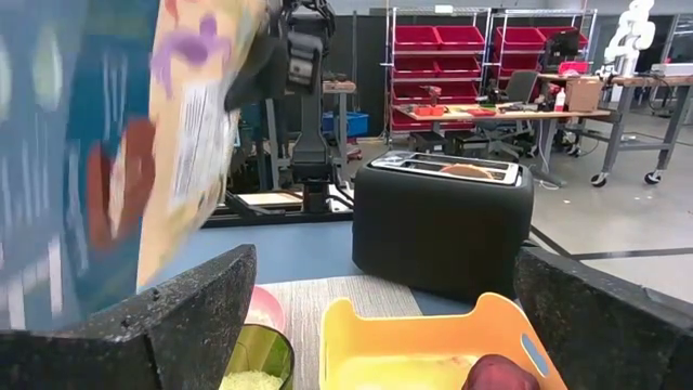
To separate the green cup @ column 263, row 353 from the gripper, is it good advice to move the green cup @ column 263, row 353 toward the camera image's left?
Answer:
Yes.
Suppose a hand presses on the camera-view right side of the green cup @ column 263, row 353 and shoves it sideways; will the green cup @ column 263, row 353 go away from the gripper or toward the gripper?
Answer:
Away from the gripper.
